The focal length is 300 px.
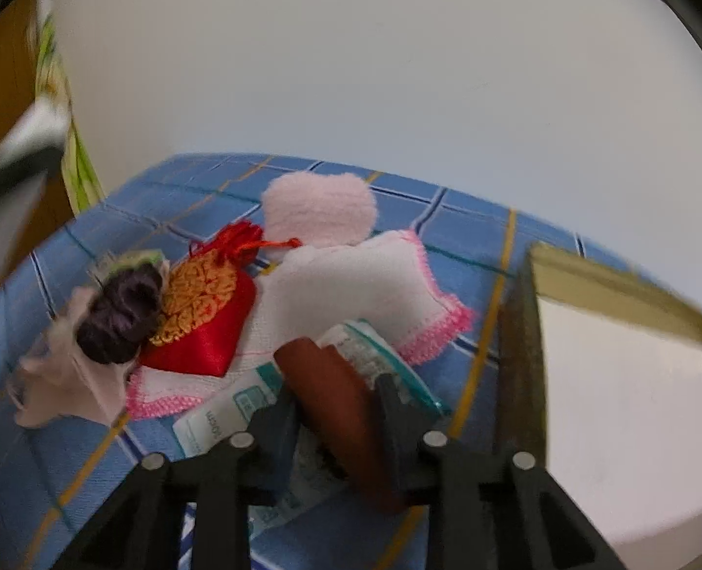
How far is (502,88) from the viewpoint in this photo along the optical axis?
20.7 centimetres

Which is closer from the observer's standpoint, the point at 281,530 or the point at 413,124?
the point at 281,530

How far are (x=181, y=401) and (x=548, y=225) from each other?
0.397 meters

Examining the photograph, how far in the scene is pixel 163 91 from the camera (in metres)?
0.374

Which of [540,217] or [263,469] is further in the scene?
[540,217]

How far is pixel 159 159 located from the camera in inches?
20.45

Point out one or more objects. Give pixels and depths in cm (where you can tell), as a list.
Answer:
- teal plastic packet [228, 414]
- green patterned curtain [67, 136]
- brown soft roll [340, 399]: 9.7 cm
- pink puff [320, 209]
- dark purple scrunchie [120, 312]
- gold box [638, 365]

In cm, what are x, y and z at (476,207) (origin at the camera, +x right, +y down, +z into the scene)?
(15.3, -9.7, 33.2)

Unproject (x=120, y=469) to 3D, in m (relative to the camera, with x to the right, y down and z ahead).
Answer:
(-0.152, 0.119, 0.122)

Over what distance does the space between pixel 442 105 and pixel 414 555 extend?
358 mm

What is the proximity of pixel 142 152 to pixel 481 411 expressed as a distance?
31.10 inches

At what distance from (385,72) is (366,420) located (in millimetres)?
313

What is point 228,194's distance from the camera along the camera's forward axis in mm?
384

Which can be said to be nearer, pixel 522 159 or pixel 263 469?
pixel 263 469

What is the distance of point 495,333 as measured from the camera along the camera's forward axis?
0.675 ft

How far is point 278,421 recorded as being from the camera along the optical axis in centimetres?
8.4

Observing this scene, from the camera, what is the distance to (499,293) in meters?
0.236

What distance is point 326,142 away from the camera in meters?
0.345
